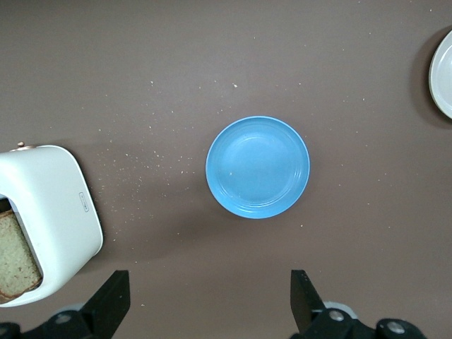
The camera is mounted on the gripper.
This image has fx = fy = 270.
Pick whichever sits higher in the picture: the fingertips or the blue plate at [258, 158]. The blue plate at [258, 158]
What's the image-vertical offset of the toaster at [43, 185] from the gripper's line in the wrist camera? 22 mm up
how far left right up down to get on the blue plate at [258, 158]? 67 mm to the right / 57 mm up
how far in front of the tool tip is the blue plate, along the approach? About 374 mm
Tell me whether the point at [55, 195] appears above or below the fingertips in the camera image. Above
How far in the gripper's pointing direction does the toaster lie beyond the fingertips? About 239 mm
